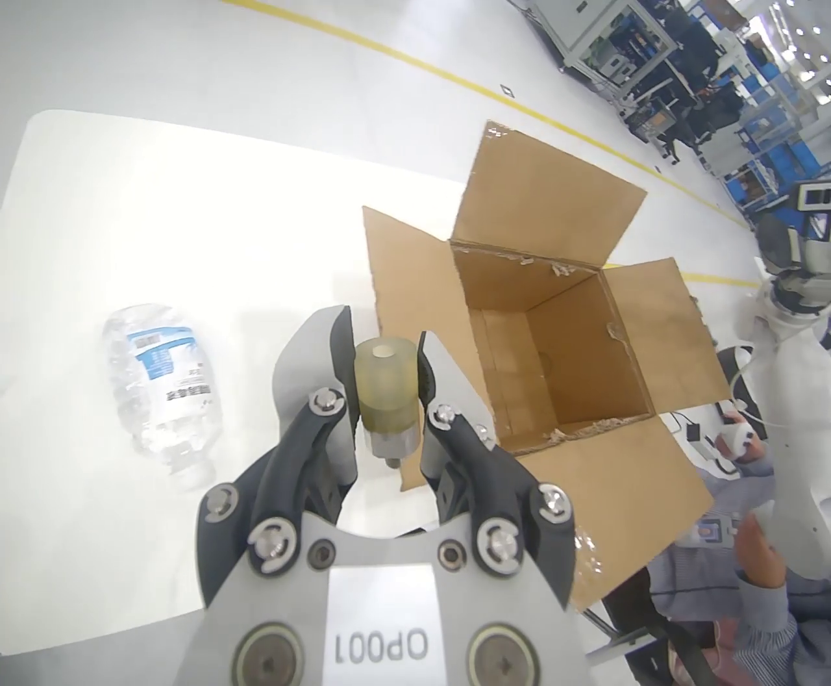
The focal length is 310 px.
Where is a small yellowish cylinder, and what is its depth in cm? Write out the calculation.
Location: (386, 382)
Edge pixels: (359, 403), (418, 400)
Apparent span = sqrt((418 - 359)**2 + (403 - 400)**2) = 59 px
Actual span ~ 2.2 cm
Depth = focal length * actual span / apparent span = 310 * 2.2 / 59 = 11.6 cm
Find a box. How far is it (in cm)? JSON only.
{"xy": [544, 193], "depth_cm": 35.2}
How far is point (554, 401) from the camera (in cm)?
55.4
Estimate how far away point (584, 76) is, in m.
3.696
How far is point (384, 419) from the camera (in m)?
0.110
